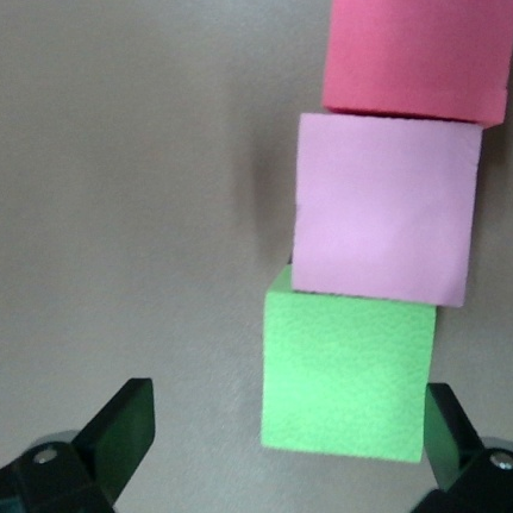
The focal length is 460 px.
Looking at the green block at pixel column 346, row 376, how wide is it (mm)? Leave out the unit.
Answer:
59
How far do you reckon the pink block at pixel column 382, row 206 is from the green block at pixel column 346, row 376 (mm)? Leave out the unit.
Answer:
62
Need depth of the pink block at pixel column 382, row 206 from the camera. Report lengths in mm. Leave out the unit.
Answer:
157
